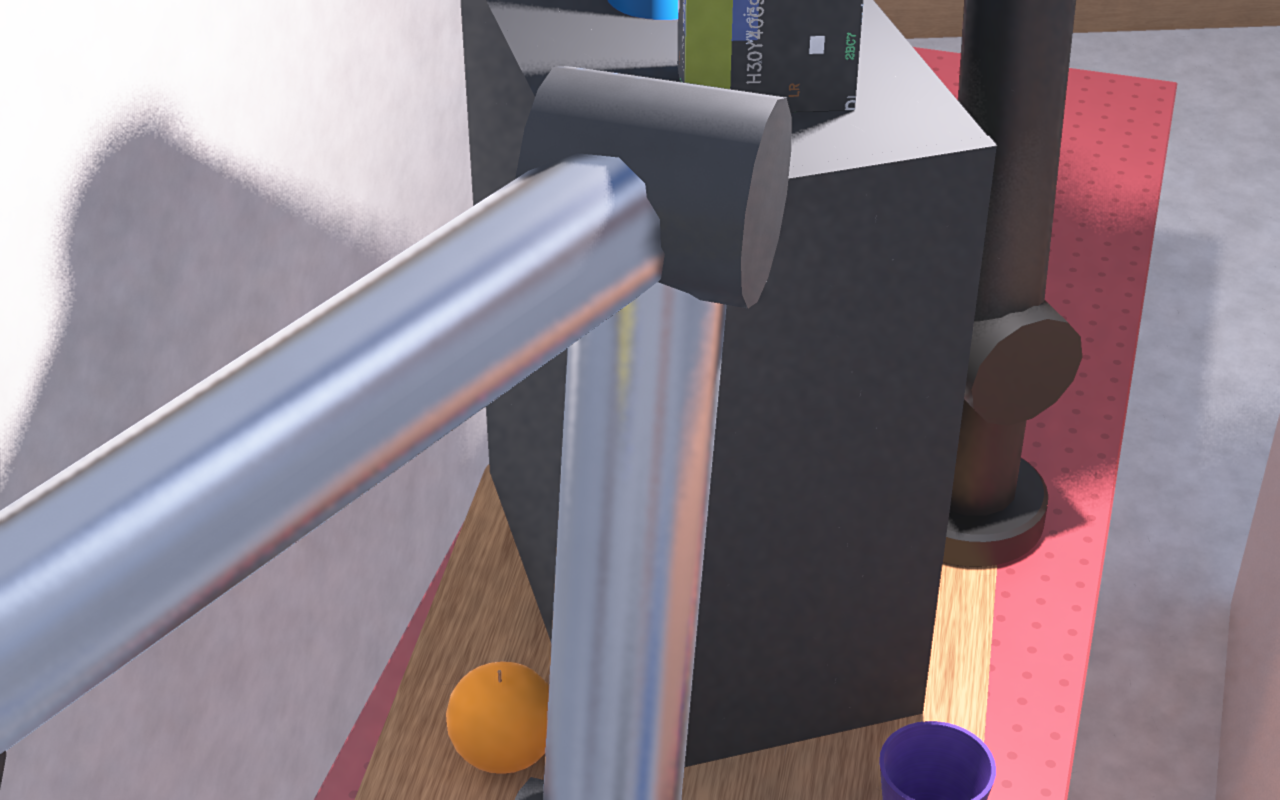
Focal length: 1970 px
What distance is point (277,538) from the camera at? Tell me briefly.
0.8 meters from the camera.
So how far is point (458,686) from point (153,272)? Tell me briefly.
Around 0.5 meters, point to point.
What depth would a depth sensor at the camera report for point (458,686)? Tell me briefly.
I'd estimate 1.4 meters.
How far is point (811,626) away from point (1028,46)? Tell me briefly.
About 0.4 meters, straight-line.
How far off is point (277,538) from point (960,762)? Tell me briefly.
Around 0.6 meters, point to point.
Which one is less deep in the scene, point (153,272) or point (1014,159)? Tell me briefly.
That would be point (1014,159).
